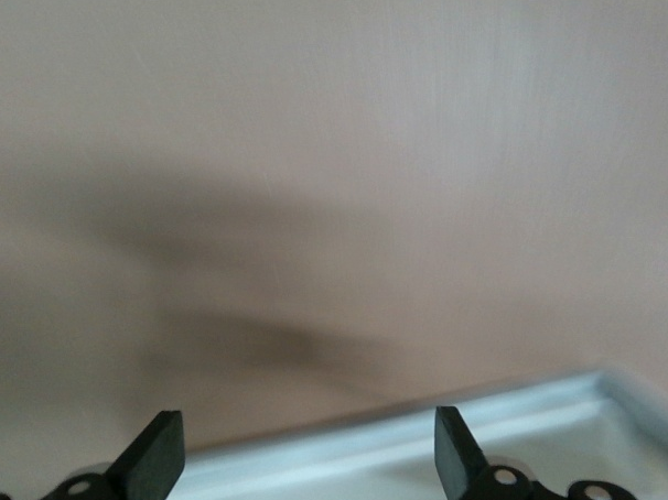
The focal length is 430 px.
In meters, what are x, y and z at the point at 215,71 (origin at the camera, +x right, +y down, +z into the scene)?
(-0.054, -0.082, 0.197)

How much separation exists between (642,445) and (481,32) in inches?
8.24

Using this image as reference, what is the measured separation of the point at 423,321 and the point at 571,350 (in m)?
0.086

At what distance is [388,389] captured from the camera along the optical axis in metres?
0.238

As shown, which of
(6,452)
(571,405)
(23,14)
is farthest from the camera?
(6,452)

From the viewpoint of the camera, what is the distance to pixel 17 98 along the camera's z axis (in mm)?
199

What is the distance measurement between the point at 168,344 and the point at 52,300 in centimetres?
6.3

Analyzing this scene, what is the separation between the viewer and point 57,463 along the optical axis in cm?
24.8

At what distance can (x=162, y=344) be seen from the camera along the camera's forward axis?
22.9 cm

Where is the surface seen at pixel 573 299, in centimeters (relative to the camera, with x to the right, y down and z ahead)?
(12.9, 2.7, 22.7)

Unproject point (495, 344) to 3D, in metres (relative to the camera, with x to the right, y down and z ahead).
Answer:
(0.089, 0.052, 0.233)

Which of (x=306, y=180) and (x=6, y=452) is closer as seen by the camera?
(x=306, y=180)

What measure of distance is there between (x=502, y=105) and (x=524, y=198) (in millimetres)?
47

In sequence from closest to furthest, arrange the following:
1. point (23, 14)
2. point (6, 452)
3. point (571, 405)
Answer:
point (23, 14), point (571, 405), point (6, 452)

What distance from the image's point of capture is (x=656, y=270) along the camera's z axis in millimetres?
223

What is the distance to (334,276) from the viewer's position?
0.729 feet

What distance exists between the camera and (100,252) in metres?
0.217

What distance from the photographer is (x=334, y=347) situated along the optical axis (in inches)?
9.11

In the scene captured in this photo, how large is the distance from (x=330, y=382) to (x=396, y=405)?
4.1cm

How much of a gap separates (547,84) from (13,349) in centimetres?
30.6

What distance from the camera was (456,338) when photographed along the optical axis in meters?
0.232

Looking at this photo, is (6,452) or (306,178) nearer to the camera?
(306,178)
